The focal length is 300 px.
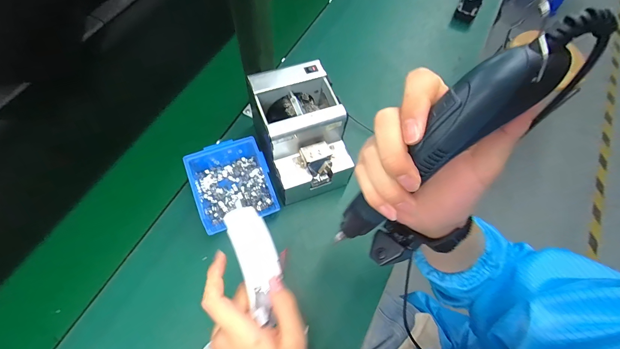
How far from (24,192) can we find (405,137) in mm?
1407

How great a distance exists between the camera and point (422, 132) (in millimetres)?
191

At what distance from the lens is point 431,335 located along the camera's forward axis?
0.56 m

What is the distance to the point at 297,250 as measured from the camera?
54.2 centimetres

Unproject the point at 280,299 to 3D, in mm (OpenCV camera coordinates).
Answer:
(-30, 127, 306)

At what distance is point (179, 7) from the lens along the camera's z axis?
89.1 centimetres

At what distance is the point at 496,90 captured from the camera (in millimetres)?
175

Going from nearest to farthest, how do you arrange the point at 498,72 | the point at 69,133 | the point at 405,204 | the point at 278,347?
the point at 498,72, the point at 405,204, the point at 278,347, the point at 69,133

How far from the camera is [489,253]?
1.165ft

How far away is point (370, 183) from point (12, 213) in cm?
138.6

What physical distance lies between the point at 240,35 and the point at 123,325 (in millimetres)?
467

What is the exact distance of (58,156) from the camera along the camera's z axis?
95.8 cm

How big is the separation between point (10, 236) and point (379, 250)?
1.37 m

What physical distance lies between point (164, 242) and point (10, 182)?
0.96 meters

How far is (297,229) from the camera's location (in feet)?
1.76

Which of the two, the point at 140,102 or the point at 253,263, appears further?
the point at 140,102

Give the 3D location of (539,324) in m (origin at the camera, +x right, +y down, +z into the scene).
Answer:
(0.212, 0.139, 0.276)

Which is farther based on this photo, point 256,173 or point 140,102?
point 140,102

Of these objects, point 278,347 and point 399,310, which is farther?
point 399,310

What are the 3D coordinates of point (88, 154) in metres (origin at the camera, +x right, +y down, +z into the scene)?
(-0.722, -0.064, 0.998)

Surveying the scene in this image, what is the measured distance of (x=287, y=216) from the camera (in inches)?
21.13

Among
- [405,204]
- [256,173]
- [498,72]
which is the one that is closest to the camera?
[498,72]

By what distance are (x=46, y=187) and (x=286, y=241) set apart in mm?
1115
